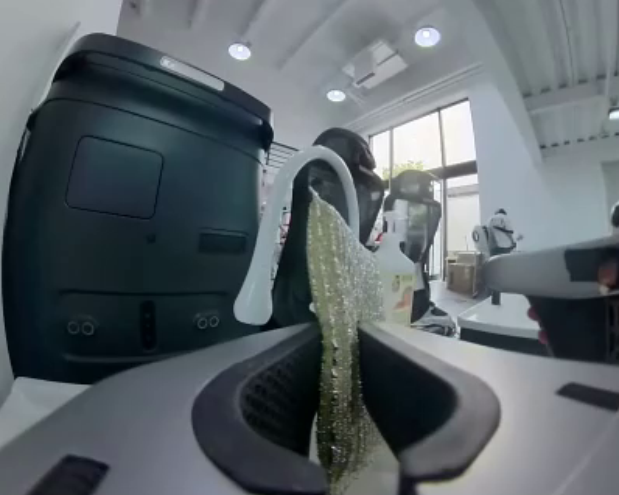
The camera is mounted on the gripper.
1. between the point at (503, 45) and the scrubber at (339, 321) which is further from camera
The point at (503, 45)
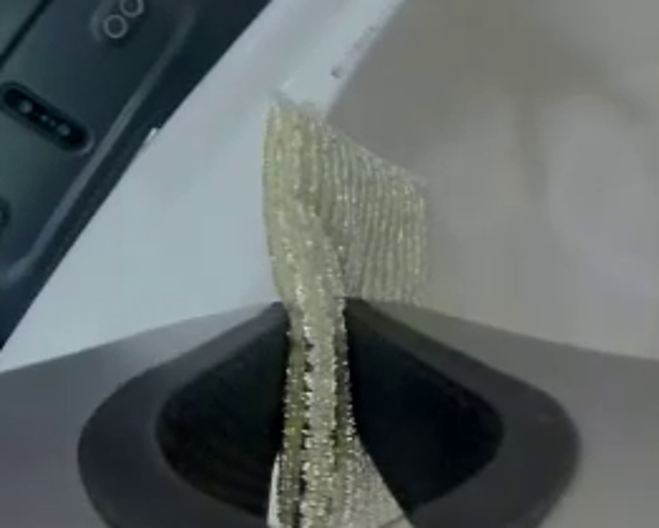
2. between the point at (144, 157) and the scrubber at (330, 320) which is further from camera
The point at (144, 157)
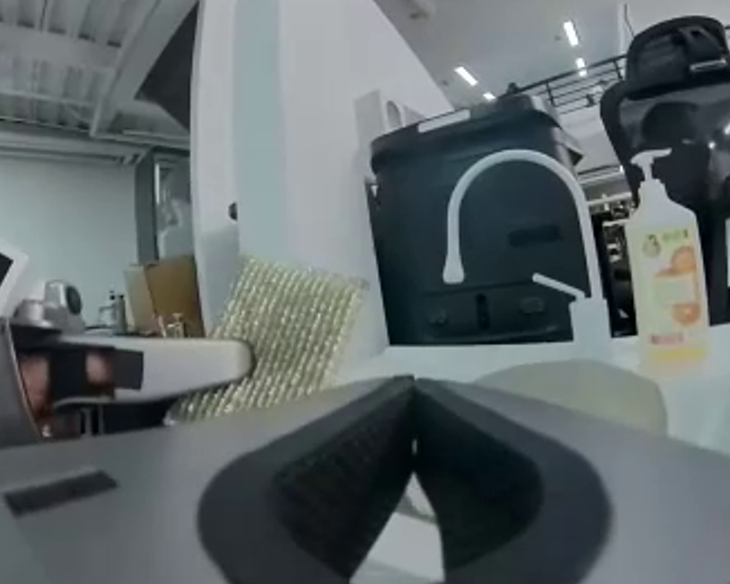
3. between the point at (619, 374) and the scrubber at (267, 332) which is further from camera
The point at (619, 374)
